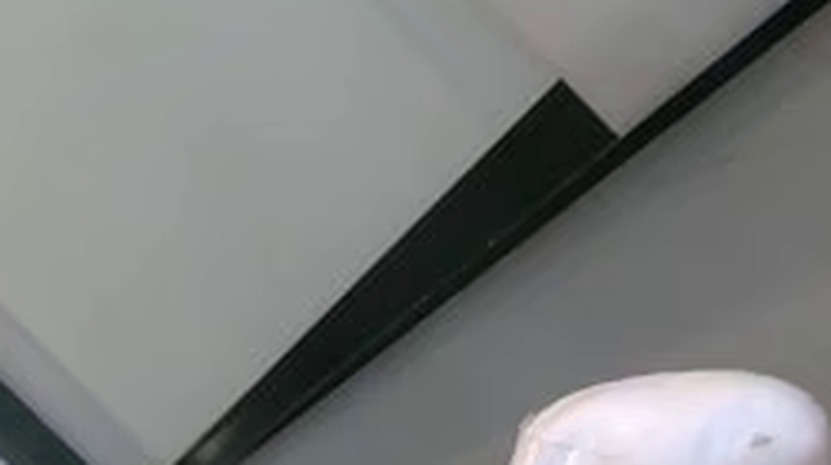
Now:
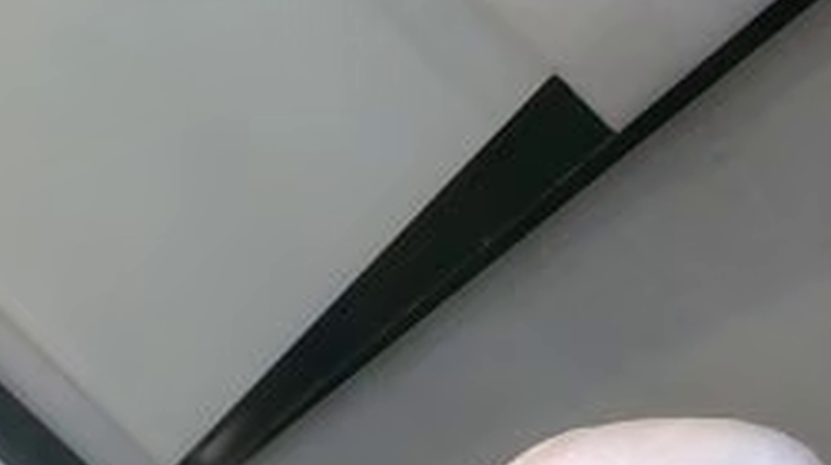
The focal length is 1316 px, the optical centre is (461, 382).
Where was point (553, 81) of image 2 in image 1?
[559, 86]
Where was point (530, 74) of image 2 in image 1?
[536, 79]
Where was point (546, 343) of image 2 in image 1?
[547, 343]
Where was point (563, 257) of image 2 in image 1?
[565, 259]
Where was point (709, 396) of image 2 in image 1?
hidden
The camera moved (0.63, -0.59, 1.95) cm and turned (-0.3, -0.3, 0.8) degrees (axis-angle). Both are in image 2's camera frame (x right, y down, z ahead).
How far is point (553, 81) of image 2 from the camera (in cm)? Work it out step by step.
Same point in image 1: (559, 86)
Lens distortion: small
With the camera's turn undone = (559, 86) rotated by (0.3, 0.3, -0.8) degrees = (562, 77)
Shift in x = 562 - 553 = 9 px, too small to triangulate
Depth by eye ~ 70.1 cm
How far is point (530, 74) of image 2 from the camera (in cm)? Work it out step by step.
Same point in image 1: (536, 79)
Lens distortion: small
With the camera's turn undone = (536, 79) rotated by (0.3, 0.3, -0.8) degrees = (539, 71)
Shift in x = 539 - 530 = 9 px, too small to triangulate
Depth by eye ~ 71.5 cm
